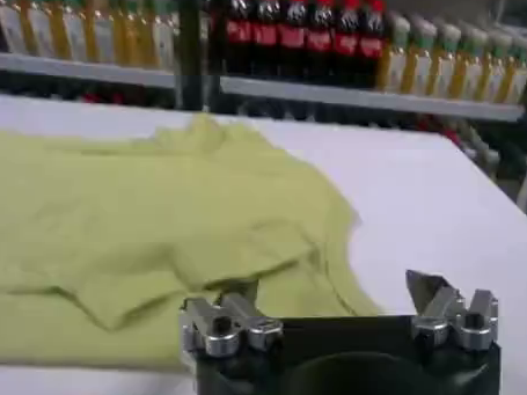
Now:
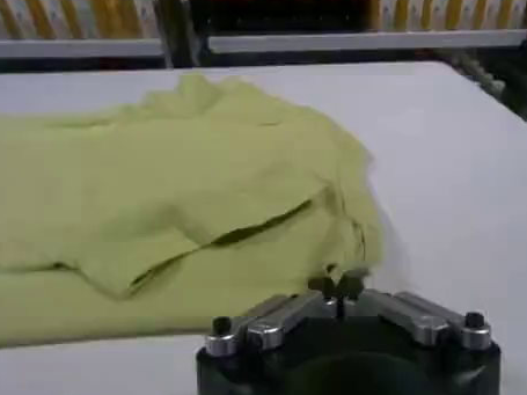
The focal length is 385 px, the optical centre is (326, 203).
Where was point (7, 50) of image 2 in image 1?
[22, 64]
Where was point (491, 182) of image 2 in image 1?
[486, 271]
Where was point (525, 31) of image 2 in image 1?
[522, 109]
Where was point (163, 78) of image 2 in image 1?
[175, 116]
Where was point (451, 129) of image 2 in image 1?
[449, 208]
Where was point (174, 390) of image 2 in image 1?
out of view
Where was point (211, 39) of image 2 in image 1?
[223, 79]
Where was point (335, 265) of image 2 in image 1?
hidden
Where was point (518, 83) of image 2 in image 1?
[511, 154]
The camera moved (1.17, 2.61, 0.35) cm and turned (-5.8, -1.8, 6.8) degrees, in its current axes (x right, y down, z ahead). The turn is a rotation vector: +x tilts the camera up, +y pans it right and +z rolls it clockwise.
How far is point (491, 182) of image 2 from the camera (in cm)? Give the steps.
Match in image 1: (486, 271)
Lens distortion: small
Corrected for the turn = (486, 271) rotated by (5.8, 1.8, -6.8) degrees = (503, 212)
Shift in y = 212 - 182 = 30 px
Pixels from centre = 212 - 203 = 9 px
Depth = (focal length × move down - pixels from centre × move ahead) / shift = (385 × 2.61 - 9 × 0.35) / 30 = (1004.85 - 3.15) / 30 = 1001.7 / 30 = 33.4 cm
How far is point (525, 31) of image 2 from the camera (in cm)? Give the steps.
Match in image 1: (522, 109)
Lens distortion: small
Corrected for the turn = (522, 109) rotated by (5.8, 1.8, -6.8) degrees = (529, 40)
Shift in y = 40 - 31 = 9 px, too small to triangulate
Estimated depth ≈ 107.0 cm
